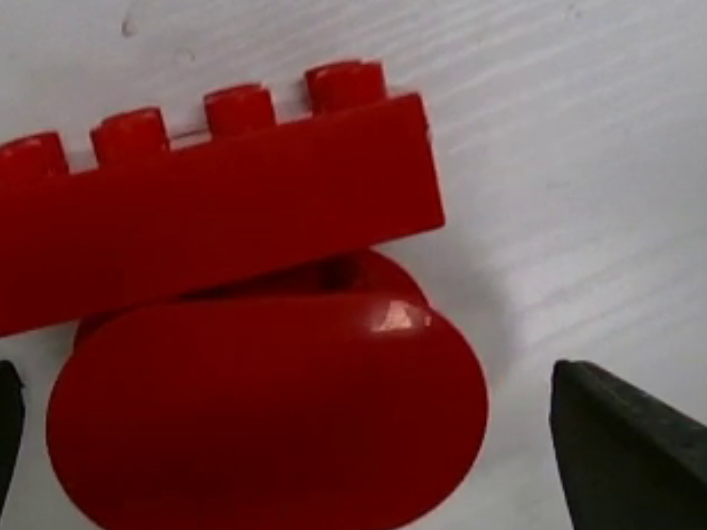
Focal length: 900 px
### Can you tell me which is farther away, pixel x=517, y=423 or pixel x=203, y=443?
pixel x=517, y=423

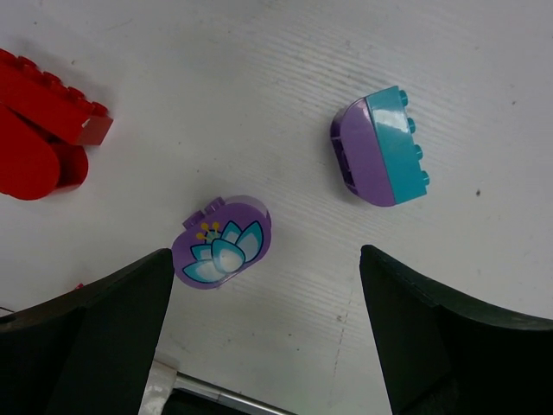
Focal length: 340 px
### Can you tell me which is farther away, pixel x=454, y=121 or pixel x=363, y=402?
pixel x=363, y=402

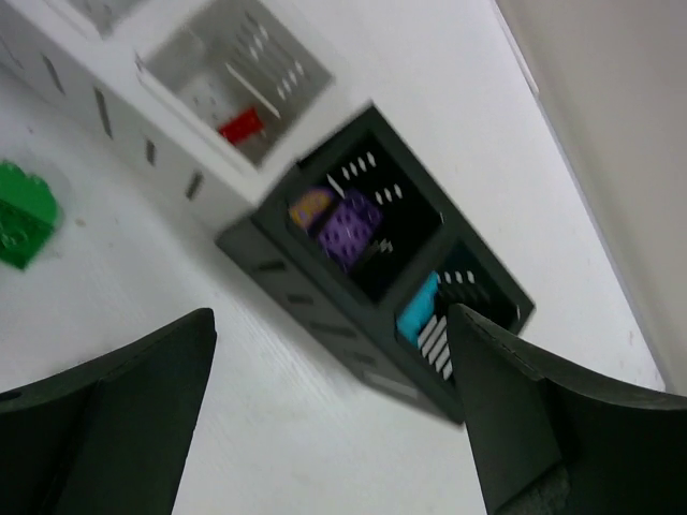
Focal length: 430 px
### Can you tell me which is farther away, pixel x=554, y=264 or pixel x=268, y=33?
pixel x=554, y=264

